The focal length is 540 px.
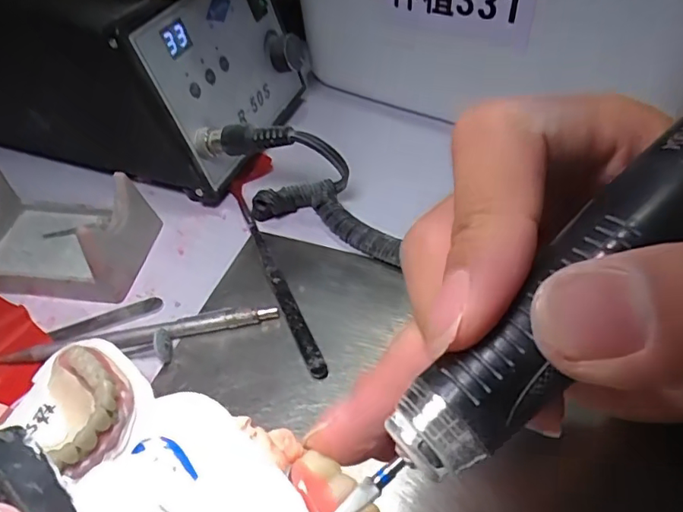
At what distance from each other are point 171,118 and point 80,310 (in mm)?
117

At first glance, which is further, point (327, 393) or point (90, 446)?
point (327, 393)

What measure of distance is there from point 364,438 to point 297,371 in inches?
5.79

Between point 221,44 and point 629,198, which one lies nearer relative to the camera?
point 629,198

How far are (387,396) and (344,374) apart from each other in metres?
0.139

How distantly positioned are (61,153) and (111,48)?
4.67 inches

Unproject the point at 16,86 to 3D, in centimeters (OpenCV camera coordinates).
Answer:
(-20.1, -10.4, 33.1)

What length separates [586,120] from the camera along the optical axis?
0.112 metres

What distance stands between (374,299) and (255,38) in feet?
0.686

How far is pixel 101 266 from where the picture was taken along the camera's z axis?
0.925 ft

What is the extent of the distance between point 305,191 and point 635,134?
23.5 centimetres

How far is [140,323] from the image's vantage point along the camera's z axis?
279 millimetres

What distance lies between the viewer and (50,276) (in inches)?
11.50

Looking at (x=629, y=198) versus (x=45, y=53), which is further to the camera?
(x=45, y=53)

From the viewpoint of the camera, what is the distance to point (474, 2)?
345 mm

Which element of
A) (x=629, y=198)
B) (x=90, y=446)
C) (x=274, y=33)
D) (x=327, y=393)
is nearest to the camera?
(x=629, y=198)

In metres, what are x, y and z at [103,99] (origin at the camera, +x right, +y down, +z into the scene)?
(-0.137, -0.090, 0.310)

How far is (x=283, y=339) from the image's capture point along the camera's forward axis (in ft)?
0.897

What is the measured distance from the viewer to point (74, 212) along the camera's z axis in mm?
333

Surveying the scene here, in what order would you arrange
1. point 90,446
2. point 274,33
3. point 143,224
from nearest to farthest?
point 90,446
point 143,224
point 274,33

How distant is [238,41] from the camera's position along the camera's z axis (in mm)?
356

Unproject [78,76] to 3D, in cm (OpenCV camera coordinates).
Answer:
(-14.8, -10.1, 30.2)

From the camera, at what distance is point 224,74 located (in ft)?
1.129
